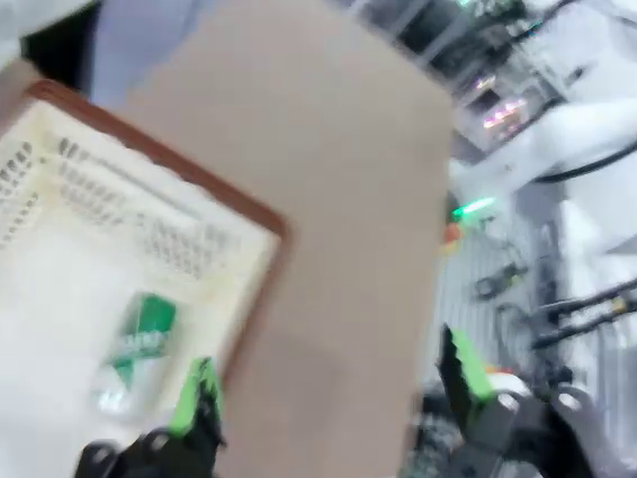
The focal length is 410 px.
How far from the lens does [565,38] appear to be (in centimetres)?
218.8

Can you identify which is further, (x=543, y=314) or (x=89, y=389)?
(x=543, y=314)

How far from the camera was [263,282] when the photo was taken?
0.29 m

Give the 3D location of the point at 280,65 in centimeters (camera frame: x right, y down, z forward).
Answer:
(-6.9, -32.2, 70.9)

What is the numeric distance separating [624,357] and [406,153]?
1.06 metres

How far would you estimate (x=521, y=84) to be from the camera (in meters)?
2.71

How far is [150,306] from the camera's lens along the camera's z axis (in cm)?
39.9

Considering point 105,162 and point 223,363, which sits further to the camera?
point 105,162

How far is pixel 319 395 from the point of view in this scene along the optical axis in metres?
0.49

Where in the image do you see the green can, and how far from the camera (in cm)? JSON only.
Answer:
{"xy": [140, 345], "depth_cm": 37.7}

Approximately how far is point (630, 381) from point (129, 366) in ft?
4.69

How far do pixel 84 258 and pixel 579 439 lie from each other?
0.47 metres

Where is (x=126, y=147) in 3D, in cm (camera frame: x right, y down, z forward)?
(-14.4, -6.9, 27.9)

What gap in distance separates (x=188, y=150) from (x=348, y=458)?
0.47 m

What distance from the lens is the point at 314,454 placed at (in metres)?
0.45

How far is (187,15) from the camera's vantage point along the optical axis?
6.128 ft

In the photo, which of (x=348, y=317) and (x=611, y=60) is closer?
(x=348, y=317)

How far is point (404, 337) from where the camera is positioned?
1.953 ft
